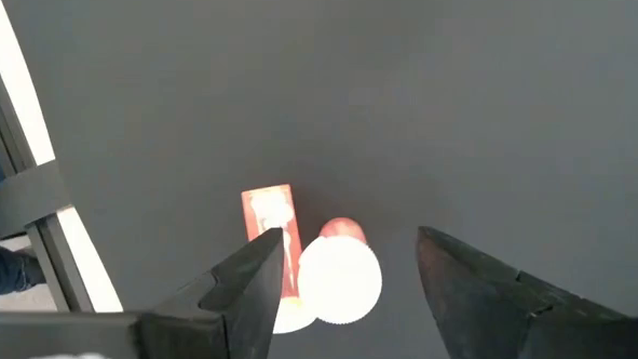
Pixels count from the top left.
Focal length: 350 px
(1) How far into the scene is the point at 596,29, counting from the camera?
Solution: Approx. 6.6 inches.
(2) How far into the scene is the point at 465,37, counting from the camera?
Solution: Approx. 6.7 inches.
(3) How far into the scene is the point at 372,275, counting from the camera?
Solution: Approx. 4.0 inches.
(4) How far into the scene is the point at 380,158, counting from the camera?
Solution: Approx. 6.8 inches.
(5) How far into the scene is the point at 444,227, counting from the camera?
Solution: Approx. 6.9 inches.
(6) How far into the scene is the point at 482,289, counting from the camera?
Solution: Approx. 2.8 inches.
